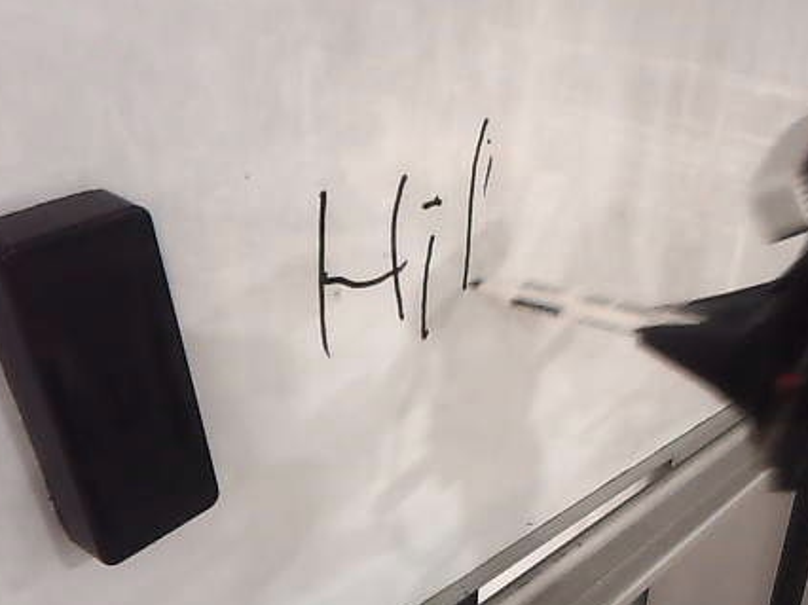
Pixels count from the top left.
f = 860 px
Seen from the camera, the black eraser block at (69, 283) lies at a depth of 262 millimetres.
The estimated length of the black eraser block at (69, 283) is 126 millimetres.
